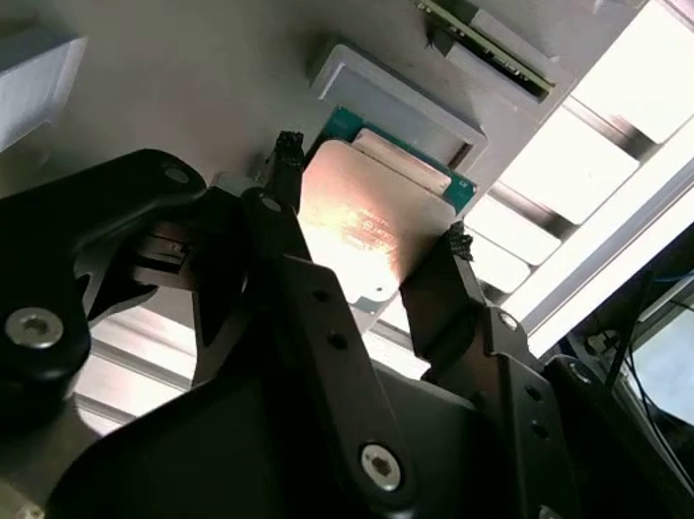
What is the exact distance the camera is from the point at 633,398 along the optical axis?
1073mm

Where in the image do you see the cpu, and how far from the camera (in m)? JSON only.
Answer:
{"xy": [365, 217], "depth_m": 0.141}

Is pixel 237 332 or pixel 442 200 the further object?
pixel 442 200

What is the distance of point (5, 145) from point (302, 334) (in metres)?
0.124

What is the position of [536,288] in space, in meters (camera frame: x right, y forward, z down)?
(0.080, 0.226, 0.012)

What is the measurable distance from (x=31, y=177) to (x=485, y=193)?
165 mm

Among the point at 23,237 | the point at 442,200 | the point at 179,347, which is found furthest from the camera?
the point at 179,347

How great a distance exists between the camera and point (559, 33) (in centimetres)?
16.1

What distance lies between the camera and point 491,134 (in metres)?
0.178

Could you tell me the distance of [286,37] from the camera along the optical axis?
160mm

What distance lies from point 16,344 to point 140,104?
13.0cm

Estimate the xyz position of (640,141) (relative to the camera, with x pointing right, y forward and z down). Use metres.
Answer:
(0.106, 0.191, -0.042)

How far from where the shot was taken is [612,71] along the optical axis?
175mm

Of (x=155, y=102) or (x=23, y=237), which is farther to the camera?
(x=155, y=102)

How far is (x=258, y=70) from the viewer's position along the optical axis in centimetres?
16.5

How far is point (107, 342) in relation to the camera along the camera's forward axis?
0.238 meters

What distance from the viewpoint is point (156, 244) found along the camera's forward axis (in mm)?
100

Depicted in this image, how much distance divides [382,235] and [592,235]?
4.37 inches
